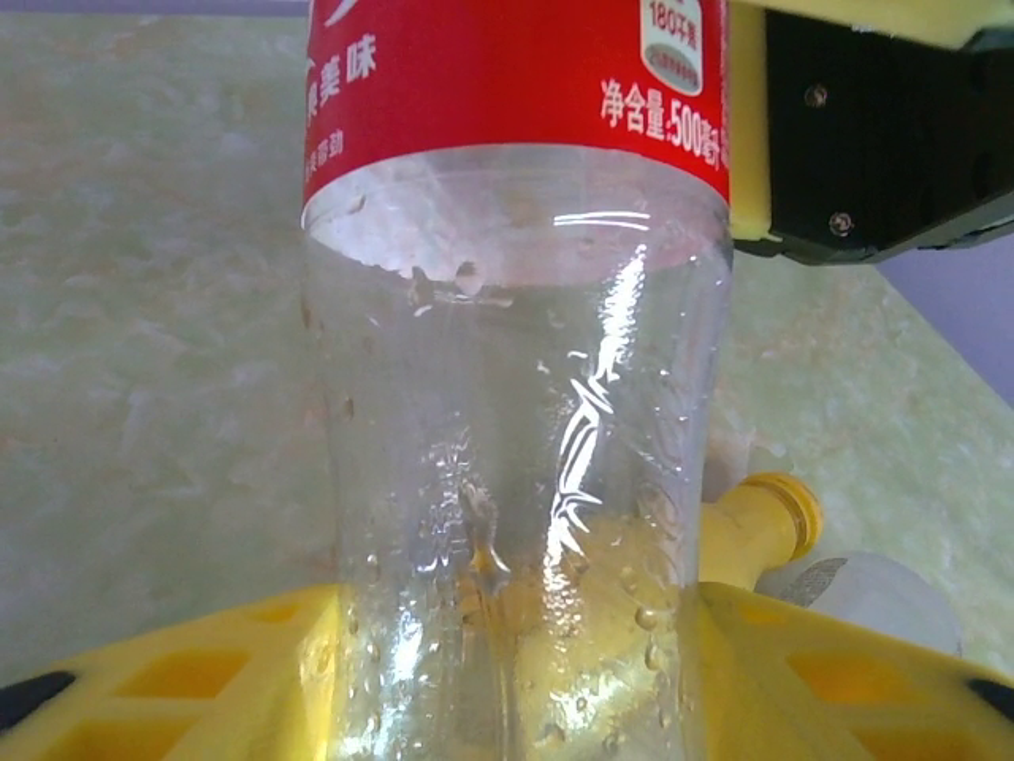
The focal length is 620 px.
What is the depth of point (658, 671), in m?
0.066
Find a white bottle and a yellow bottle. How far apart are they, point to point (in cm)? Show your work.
White bottle: pixel (867, 590), depth ≈ 24.7 cm
Yellow bottle: pixel (766, 522), depth ≈ 27.6 cm
Gap in the image plane ≈ 3.6 cm
Depth gap = 27.6 - 24.7 = 2.9 cm
Distance = sqrt(gap in the image plane^2 + depth gap^2) = sqrt(3.6^2 + 2.9^2) = 4.6 cm
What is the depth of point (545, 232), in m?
0.063
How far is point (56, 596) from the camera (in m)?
0.204
